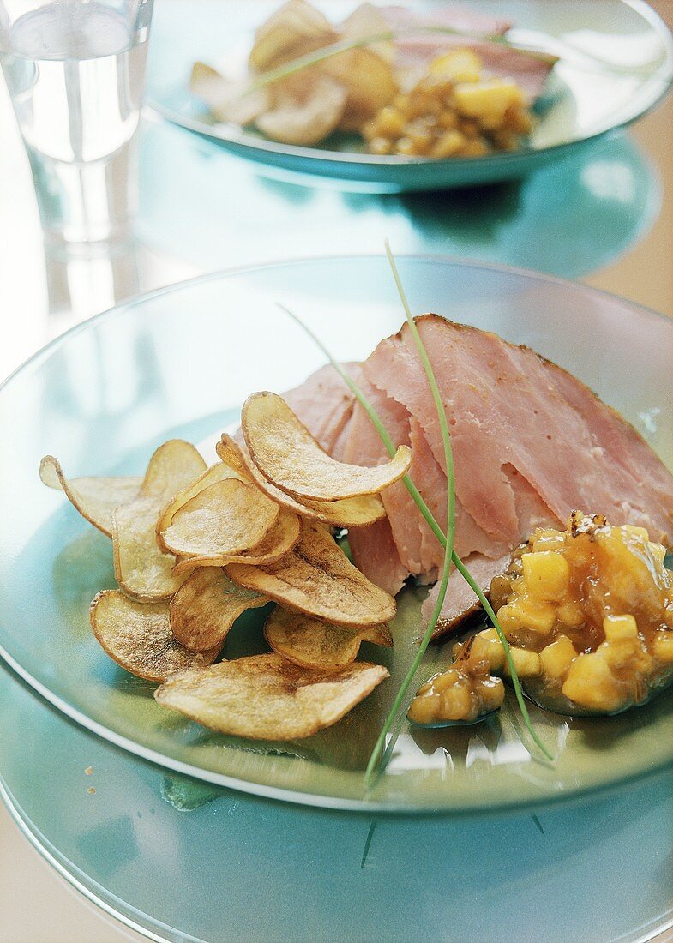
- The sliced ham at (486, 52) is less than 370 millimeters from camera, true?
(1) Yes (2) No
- 2
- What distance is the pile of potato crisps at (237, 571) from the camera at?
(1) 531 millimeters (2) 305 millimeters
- 1
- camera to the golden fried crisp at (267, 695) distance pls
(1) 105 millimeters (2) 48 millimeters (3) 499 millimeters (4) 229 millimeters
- 3
